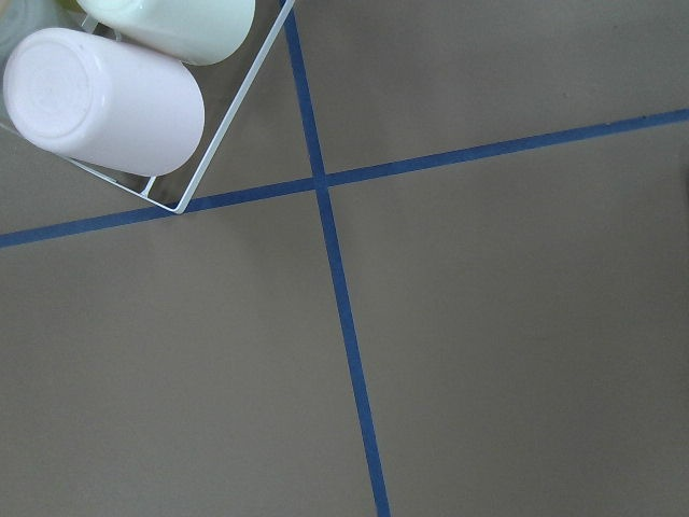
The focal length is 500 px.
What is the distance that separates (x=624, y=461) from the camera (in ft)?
1.277

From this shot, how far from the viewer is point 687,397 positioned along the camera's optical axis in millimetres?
392

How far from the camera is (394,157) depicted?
396mm

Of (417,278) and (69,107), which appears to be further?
(417,278)

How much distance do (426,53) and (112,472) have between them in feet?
1.338

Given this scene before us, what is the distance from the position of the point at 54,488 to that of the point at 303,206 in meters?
0.287

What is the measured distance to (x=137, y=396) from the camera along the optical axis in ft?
1.259

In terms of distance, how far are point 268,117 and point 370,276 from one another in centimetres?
14.9

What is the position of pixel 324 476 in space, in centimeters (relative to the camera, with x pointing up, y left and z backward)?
(-16.5, 1.6, -38.4)

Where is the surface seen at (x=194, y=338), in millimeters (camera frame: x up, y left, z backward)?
(-60, 116, -387)

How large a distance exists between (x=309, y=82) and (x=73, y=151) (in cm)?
20.9

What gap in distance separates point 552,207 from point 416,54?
0.163 meters

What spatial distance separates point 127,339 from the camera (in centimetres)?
38.6

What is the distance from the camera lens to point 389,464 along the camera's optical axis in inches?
15.17

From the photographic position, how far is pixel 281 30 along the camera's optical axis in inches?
15.68

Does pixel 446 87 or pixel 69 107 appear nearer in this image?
pixel 69 107

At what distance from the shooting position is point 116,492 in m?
0.380

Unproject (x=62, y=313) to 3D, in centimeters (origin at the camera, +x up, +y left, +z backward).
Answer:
(-4.0, 21.7, -38.6)

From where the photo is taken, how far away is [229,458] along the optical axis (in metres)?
0.383

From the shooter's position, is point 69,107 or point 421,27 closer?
point 69,107

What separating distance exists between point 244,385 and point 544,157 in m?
0.295
